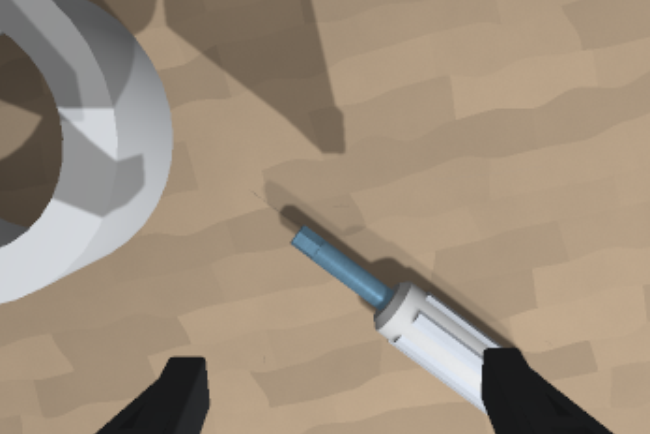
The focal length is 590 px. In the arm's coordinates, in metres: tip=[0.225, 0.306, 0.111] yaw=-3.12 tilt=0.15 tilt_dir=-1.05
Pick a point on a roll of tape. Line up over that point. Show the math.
Roll of tape: at (94, 107)
Spot straight below the gripper: (359, 275)
Gap right in the picture: about -0.077 m
Gap up in the picture: about 0.061 m
Picture right, in the arm's axes = (cos(yaw), sin(yaw)) = (cos(-3.12), sin(-3.12)) = (-1.000, -0.022)
Picture up, in the arm's axes = (-sin(yaw), cos(yaw)) = (0.022, -1.000)
Move = gap right * picture right + gap up * picture up = -0.077 * (-1.000, -0.022) + 0.061 * (0.022, -1.000) = (0.078, -0.059) m
Goal = tip + move = (0.225, 0.306) + (0.078, -0.059) = (0.303, 0.247) m
Distance to move = sqrt(0.078^2 + (-0.059)^2) = 0.098 m
Already lined up (within 0.02 m)? 0.098 >= 0.02, so no
